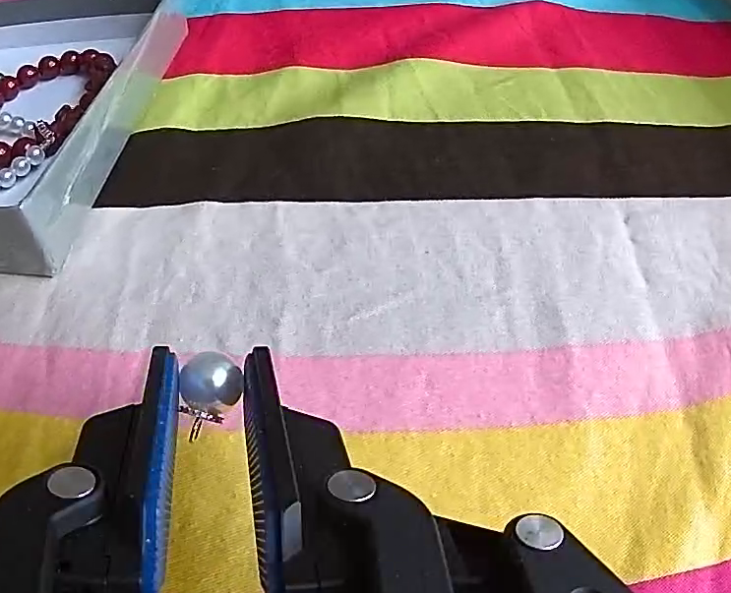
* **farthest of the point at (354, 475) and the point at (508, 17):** point at (508, 17)
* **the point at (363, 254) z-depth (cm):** 19
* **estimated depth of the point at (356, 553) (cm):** 8
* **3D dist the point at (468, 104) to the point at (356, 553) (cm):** 20
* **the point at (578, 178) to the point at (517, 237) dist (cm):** 4
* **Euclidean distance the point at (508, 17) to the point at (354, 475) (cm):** 28
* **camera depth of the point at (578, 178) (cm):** 21
